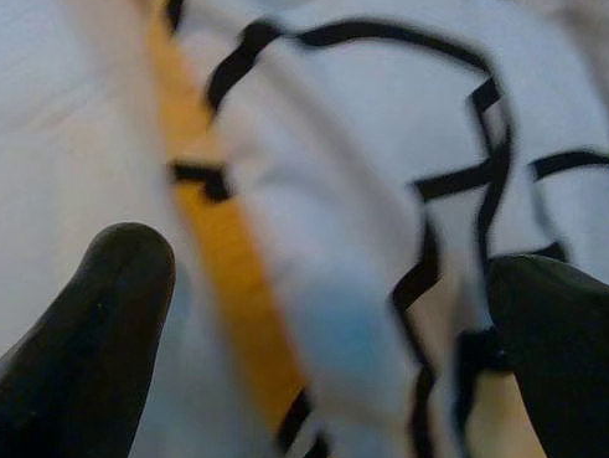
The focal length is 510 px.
Input: Between the point at (53,346) and the point at (314,322), which is further from where the shot was taken?
Output: That's the point at (314,322).
Input: So how far away from us is the point at (366,184) in this picture? A rough figure will do.
Output: That's 11 cm.
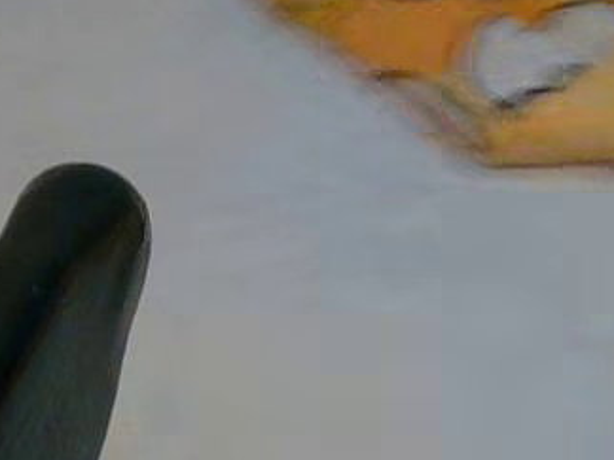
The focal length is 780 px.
Input: Between the point at (573,133) and the point at (429,351), which is further from where the shot was taken?
Output: That's the point at (573,133).
Input: So how far away from us is the point at (563,220) in this picture? A rough figure will do.
Output: That's 37 cm.
